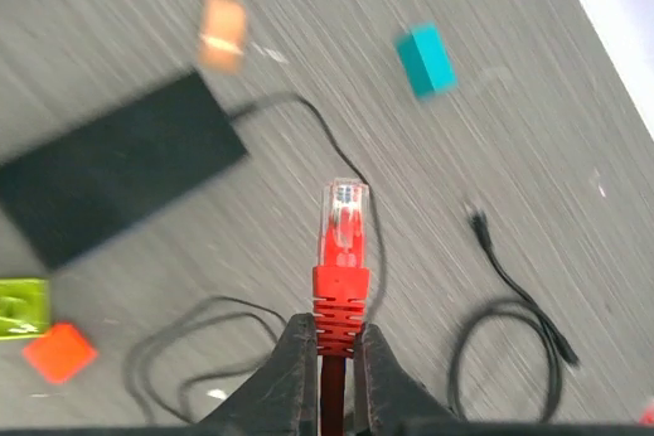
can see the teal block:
true
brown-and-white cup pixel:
brown-and-white cup not found
